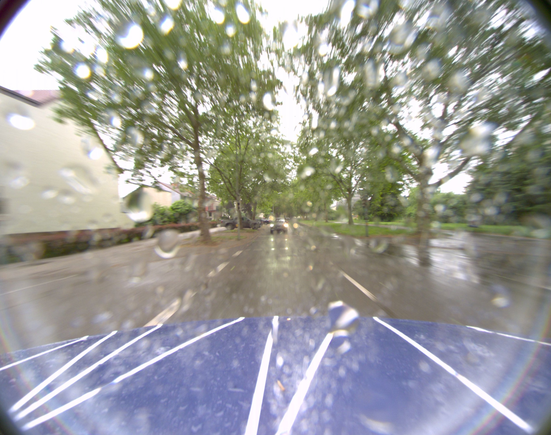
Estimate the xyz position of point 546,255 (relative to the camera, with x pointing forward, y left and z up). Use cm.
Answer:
(774, -1080, -143)

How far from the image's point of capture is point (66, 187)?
15443mm

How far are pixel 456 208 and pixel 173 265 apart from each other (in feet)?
124

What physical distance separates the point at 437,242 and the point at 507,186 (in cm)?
1829

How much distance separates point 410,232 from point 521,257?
8.30 m

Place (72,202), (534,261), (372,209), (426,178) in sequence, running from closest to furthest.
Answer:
(534,261) → (426,178) → (72,202) → (372,209)

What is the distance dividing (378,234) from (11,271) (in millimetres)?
19953

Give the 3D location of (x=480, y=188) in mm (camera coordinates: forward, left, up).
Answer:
(22899, -24104, 3661)

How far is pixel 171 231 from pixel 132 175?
792 centimetres

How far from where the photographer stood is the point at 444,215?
2927 centimetres

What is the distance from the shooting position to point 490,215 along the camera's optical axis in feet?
74.6

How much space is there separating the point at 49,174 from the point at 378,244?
23.4 metres

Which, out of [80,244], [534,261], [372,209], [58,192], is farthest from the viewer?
[372,209]

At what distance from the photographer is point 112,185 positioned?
20.1m

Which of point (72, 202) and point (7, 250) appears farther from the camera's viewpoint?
point (72, 202)

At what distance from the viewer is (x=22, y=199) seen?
12619 millimetres

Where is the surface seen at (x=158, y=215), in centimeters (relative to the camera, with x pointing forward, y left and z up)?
(2459, 1505, 49)

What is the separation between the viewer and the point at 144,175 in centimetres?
1329

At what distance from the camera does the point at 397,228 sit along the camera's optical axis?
20859 millimetres

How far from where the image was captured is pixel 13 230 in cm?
1212

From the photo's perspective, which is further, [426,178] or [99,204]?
[99,204]

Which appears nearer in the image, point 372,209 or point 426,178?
point 426,178

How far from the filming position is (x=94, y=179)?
58.8 feet
